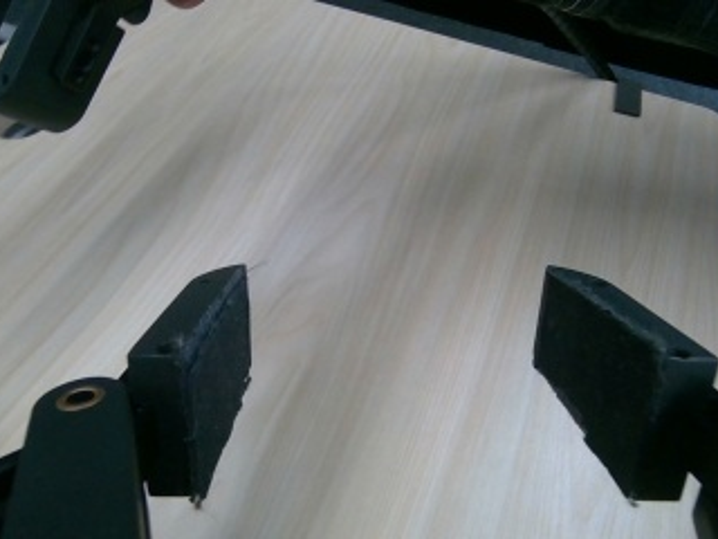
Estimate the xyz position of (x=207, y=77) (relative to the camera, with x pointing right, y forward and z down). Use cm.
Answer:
(-12.8, 40.7, -16.2)

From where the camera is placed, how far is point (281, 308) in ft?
0.956

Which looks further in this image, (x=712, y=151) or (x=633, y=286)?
(x=712, y=151)

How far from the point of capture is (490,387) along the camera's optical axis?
0.272 m

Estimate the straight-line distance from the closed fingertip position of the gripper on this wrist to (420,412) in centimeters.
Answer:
16.6

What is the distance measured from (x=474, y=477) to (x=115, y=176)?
304mm

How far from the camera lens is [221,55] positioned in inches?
16.72

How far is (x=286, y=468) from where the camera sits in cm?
24.3

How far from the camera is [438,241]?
0.324 metres

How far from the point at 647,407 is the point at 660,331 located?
0.038ft

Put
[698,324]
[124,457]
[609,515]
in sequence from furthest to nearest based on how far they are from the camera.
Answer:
[698,324] → [609,515] → [124,457]

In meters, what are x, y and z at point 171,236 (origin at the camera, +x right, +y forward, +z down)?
(-0.123, 0.316, -0.021)

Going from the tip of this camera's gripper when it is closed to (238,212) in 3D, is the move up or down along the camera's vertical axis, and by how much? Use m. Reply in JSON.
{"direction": "up", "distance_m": 0.046}

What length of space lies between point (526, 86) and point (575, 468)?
1.012 feet

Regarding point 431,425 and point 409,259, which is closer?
point 431,425

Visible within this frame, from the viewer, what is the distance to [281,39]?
0.441 m

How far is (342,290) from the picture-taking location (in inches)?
11.80

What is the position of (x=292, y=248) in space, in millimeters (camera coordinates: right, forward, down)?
(-43, 315, -14)

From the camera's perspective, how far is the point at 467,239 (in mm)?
326

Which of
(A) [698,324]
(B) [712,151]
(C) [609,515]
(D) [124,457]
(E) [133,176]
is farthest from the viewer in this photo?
(B) [712,151]

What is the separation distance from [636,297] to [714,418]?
0.270 m

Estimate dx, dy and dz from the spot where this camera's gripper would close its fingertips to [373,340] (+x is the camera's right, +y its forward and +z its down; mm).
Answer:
(0, 169, 33)

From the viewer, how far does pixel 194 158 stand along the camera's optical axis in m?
0.355

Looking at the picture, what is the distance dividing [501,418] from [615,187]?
0.203m

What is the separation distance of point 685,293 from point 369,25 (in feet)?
1.137

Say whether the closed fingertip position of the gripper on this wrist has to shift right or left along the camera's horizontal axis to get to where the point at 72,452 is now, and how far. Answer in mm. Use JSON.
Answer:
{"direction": "left", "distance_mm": 41}

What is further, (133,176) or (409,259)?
(133,176)
